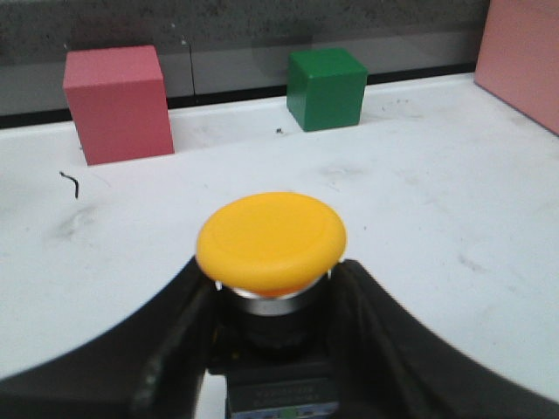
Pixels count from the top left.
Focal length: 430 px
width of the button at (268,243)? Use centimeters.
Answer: Approximately 3.6 centimeters
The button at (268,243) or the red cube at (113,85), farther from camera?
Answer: The red cube
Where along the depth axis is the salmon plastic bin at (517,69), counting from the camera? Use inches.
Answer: Approximately 14.5 inches
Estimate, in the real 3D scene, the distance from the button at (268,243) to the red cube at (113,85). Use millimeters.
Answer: Approximately 208 millimeters
